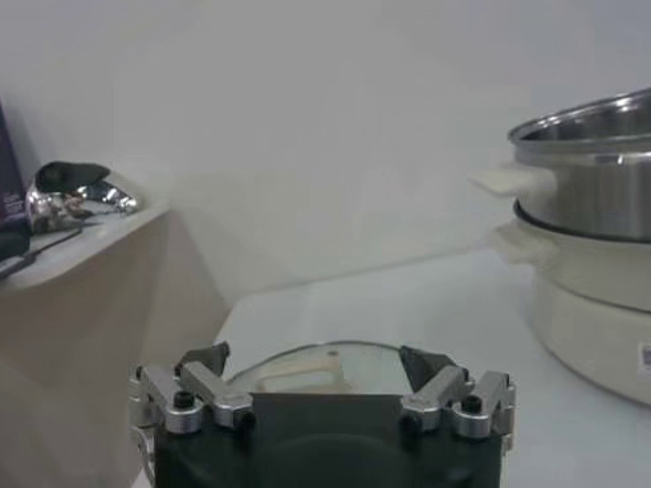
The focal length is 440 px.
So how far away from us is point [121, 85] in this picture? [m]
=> 0.749
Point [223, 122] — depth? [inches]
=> 29.5
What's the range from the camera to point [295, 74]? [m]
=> 0.720
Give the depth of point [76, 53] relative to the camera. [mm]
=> 743
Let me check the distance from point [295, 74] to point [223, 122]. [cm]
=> 14.6
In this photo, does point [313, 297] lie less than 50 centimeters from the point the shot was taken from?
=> Nope
